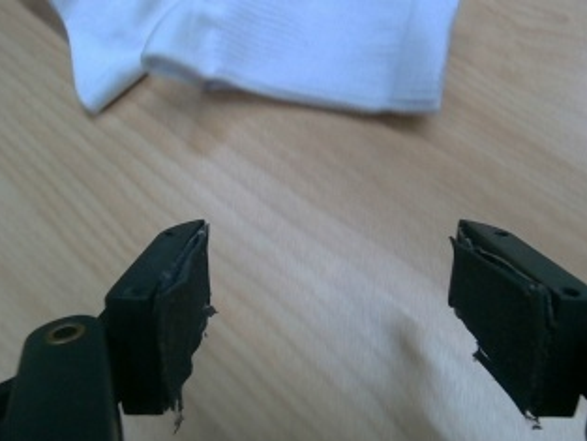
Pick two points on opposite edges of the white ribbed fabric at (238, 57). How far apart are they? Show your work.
Physical size ≈ 17.7 cm
Edges: (72, 57), (447, 57)
Apparent size = 447 - 72 = 375 px
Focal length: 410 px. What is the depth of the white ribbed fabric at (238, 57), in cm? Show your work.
Depth = focal length × physical size / apparent size = 410 × 17.7 / 375 = 19.4 cm
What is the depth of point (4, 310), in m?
0.158
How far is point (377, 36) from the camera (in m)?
0.185
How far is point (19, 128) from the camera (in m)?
0.198
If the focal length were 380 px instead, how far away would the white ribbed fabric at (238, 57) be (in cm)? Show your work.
Depth = focal length × physical size / apparent size = 380 × 17.7 / 375 = 17.9 cm
